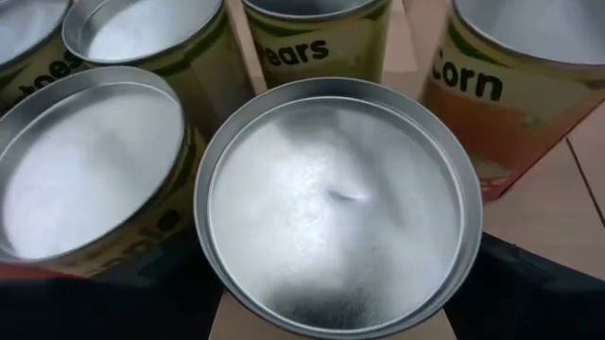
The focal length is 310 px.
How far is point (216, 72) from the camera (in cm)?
12.8
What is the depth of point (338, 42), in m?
0.113
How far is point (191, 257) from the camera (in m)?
0.070
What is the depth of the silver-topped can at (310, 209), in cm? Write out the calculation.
Physical size ≈ 7.2 cm
Edges: (194, 209), (481, 209)
Apparent size = 481 − 194 = 287 px
Depth = focal length × physical size ÷ apparent size = 310 × 7.2 ÷ 287 = 7.8 cm
